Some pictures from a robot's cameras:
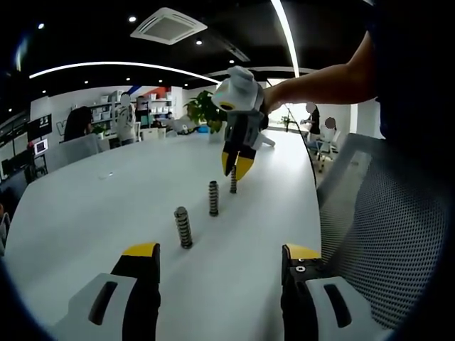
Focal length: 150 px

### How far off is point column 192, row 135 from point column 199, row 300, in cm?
Straight line: 130.6cm.

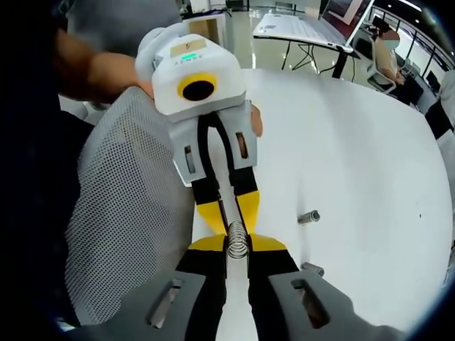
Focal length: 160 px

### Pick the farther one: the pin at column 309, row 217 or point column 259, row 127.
The pin at column 309, row 217 sits farther back.

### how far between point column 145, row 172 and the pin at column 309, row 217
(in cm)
Around 23.2cm, point to point.

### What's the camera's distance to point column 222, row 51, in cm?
Looks like 7.4cm.

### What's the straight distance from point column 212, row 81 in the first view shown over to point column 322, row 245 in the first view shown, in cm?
Straight line: 694.7cm.

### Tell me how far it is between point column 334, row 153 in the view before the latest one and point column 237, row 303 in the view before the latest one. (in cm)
460.4cm

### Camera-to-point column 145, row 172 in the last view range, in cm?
Point column 145, row 172 in the last view sits about 19.8cm away.

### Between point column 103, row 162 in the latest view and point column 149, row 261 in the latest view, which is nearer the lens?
point column 103, row 162 in the latest view

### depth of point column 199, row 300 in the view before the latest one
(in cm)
10.8cm.

